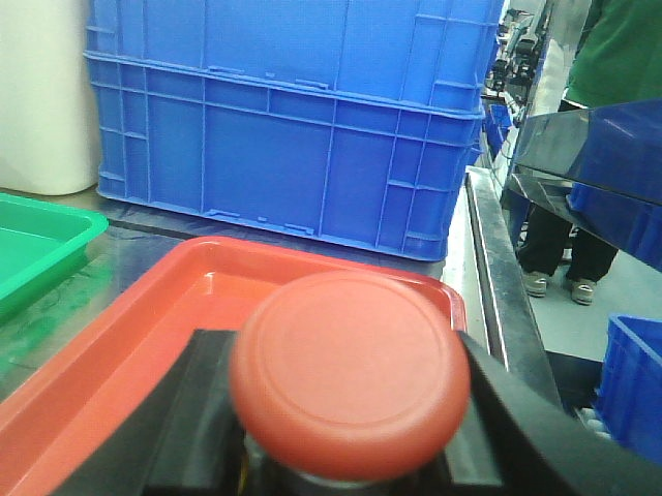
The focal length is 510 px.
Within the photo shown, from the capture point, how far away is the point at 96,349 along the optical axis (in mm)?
341

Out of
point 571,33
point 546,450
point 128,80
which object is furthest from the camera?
point 571,33

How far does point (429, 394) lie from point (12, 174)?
0.647 m

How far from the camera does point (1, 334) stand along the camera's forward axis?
1.254ft

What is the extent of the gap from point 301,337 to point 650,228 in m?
0.408

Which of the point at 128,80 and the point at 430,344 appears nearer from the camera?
the point at 430,344

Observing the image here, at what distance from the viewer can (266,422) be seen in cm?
7.2

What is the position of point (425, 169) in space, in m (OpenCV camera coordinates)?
(0.096, -0.063, 0.519)

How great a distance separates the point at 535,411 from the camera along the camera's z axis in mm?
81

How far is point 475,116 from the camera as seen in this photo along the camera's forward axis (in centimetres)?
48.8

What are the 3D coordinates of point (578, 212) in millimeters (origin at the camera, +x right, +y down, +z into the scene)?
(247, -20, 513)

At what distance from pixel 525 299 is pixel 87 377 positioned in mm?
367

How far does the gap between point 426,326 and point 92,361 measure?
30.9 centimetres

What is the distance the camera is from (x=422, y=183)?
1.725 ft

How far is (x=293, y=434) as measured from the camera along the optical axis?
0.071 m

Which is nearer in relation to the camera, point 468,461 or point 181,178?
point 468,461

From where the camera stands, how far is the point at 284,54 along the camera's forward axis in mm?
507

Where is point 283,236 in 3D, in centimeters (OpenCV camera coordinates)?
(-5.3, 0.4, 58.0)

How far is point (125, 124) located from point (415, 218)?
0.334 m

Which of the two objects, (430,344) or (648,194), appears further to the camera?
(648,194)

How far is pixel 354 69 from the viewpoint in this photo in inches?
19.64

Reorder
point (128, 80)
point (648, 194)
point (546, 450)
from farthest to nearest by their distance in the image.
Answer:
point (128, 80)
point (648, 194)
point (546, 450)
